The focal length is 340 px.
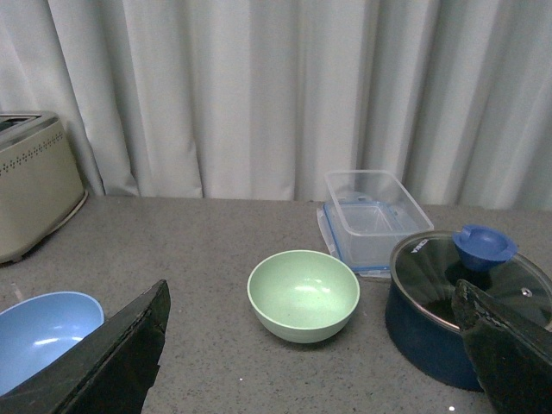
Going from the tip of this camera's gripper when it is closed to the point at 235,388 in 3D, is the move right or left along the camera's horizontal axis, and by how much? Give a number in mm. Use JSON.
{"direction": "left", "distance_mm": 50}

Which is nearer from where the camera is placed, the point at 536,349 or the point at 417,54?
the point at 536,349

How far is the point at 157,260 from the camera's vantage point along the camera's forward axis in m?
0.54

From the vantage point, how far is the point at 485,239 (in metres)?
0.35

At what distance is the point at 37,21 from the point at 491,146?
2.679 ft

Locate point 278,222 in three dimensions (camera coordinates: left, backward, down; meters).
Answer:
(-0.003, -0.633, 0.020)

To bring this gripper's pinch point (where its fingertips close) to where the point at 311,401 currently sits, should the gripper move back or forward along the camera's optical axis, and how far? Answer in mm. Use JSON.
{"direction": "forward", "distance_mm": 243}

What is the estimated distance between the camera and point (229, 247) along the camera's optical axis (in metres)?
0.57

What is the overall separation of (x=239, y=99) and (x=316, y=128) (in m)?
0.15

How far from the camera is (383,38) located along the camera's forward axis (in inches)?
22.54

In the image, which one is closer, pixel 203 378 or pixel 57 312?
pixel 203 378

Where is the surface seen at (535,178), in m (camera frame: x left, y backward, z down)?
(-0.499, -0.655, -0.063)

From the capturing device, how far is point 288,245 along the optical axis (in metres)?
0.57

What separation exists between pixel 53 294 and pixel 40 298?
15 millimetres

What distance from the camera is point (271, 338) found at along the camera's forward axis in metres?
0.41

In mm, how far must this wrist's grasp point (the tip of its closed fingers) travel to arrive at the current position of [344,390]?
307

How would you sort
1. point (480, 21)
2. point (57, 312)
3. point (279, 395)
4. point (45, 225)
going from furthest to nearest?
point (45, 225) → point (480, 21) → point (57, 312) → point (279, 395)

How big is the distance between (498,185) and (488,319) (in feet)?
2.28

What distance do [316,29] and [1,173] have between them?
523mm

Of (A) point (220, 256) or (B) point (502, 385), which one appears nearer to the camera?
(B) point (502, 385)

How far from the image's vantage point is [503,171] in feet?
2.12

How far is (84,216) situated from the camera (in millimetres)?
660

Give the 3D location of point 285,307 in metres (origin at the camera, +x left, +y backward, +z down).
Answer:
(-0.012, -0.443, 0.124)

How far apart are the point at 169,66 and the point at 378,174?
1.384 feet

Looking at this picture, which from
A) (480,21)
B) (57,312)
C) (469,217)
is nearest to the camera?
(57,312)

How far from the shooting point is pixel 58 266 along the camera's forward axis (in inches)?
21.07

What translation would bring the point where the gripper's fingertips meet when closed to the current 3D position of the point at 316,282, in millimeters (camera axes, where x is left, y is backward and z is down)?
(-46, -362, 73)
